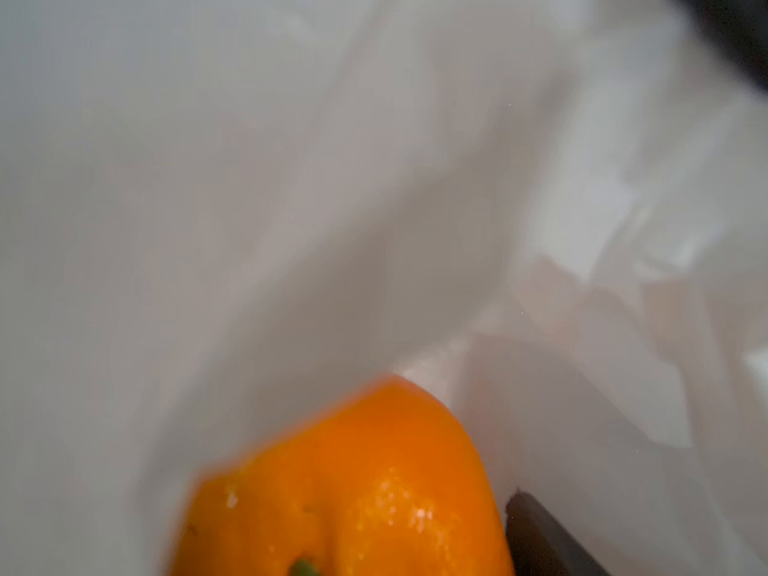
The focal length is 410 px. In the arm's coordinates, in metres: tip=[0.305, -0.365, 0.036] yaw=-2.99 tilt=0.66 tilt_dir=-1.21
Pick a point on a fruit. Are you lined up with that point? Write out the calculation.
Fruit: at (344, 551)
Spot straight below the gripper: (345, 524)
Gap right in the image ≈ 0.004 m
Gap up in the image ≈ 0.004 m
Image right, in the arm's axes = (cos(yaw), sin(yaw)) = (cos(-2.99), sin(-2.99)) = (-0.989, -0.151)
Image up, in the arm's axes = (-sin(yaw), cos(yaw)) = (0.151, -0.989)
Move = gap right × image right + gap up × image up = 0.004 × (-0.989, -0.151) + 0.004 × (0.151, -0.989) = (-0.003, -0.005) m
Target = tip + move = (0.305, -0.365) + (-0.003, -0.005) = (0.302, -0.370) m
Length of the move = √((-0.003)² + (-0.005)²) = 0.006 m
Lined up (within 0.02 m)? 0.006 < 0.02, so yes
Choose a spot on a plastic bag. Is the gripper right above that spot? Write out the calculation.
Plastic bag: at (157, 179)
Spot straight below the gripper: (345, 524)
Gap right in the image ≈ -0.071 m
Gap up in the image ≈ 0.094 m
Image right, in the arm's axes = (cos(yaw), sin(yaw)) = (cos(-2.99), sin(-2.99)) = (-0.989, -0.151)
Image up, in the arm's axes = (-sin(yaw), cos(yaw)) = (0.151, -0.989)
Move = gap right × image right + gap up × image up = -0.071 × (-0.989, -0.151) + 0.094 × (0.151, -0.989) = (0.084, -0.082) m
Target = tip + move = (0.305, -0.365) + (0.084, -0.082) = (0.389, -0.447) m
Length of the move = √(0.084² + (-0.082)²) = 0.117 m
Lined up (within 0.02 m)? 0.117 ≥ 0.02, so no
